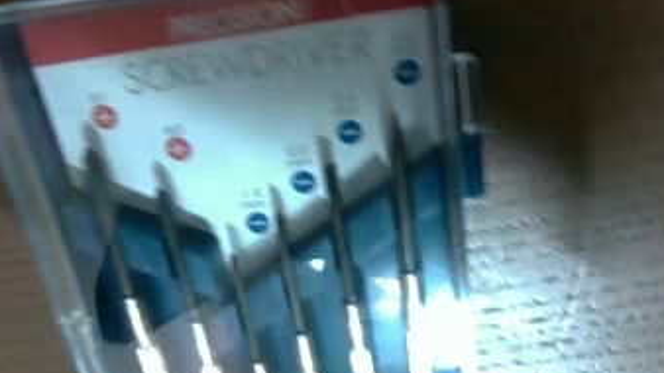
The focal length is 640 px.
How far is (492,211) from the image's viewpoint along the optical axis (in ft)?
0.373

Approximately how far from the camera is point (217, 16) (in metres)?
0.102

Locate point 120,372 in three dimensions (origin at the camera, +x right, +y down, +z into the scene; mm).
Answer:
(-43, 38, 128)

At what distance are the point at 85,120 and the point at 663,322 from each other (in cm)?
11.2

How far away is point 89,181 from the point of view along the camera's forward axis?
11.4cm

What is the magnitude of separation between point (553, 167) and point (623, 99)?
16mm

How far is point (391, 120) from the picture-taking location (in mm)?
106

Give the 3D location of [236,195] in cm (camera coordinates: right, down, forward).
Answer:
(-1.6, 0.2, 11.1)

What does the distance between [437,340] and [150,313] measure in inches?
2.14

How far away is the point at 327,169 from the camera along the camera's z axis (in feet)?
0.356

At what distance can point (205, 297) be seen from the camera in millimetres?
118

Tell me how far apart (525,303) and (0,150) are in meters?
0.101

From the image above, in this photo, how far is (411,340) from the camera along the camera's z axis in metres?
0.119

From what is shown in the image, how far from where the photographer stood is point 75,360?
133 mm

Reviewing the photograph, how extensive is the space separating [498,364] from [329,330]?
35mm

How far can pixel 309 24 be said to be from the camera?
0.335 ft

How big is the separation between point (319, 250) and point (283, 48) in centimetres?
3.5

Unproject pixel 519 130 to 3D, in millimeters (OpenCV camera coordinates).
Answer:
(32, -9, 108)
